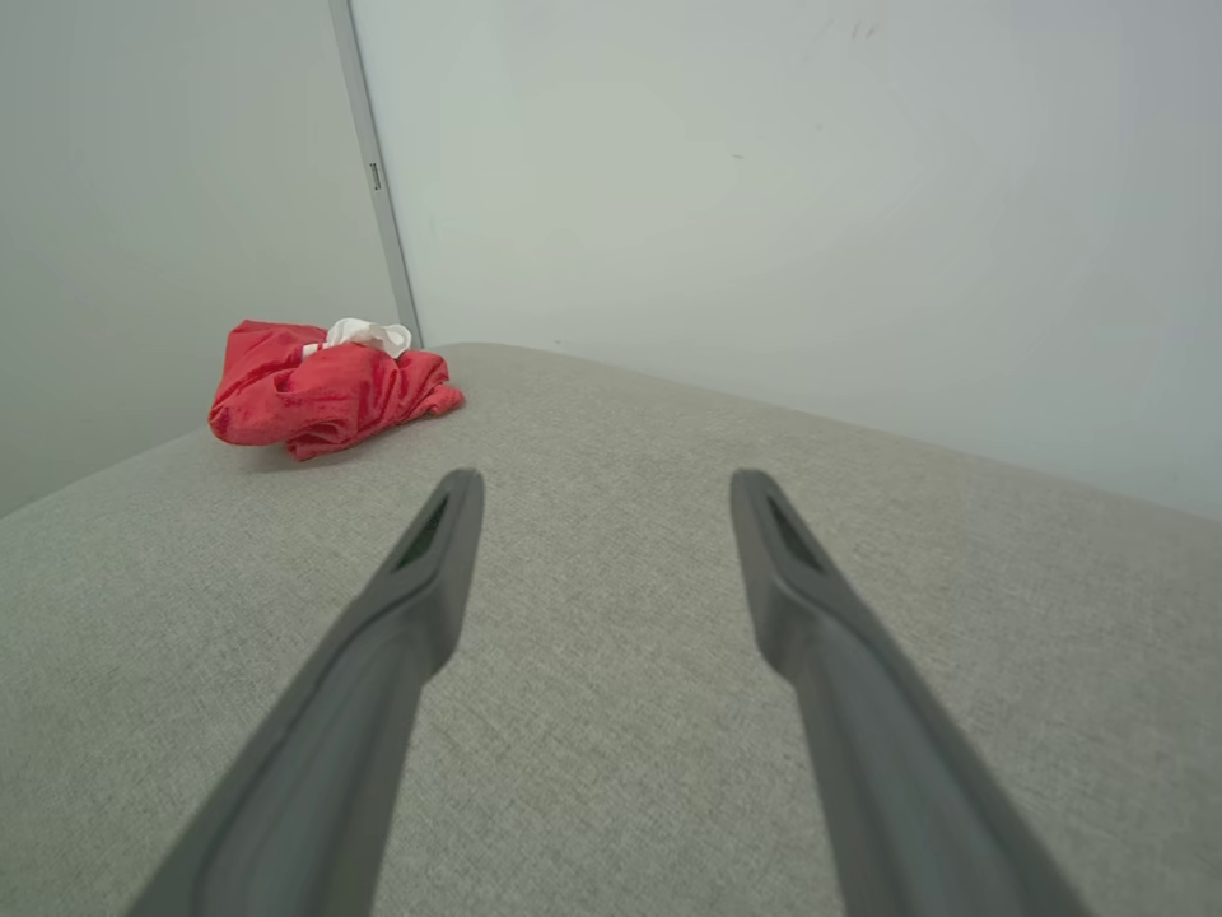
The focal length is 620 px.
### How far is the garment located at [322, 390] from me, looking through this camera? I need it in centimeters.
The garment located at [322, 390] sits about 39.5 centimeters away.

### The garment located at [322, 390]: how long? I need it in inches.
6.2 inches end to end.

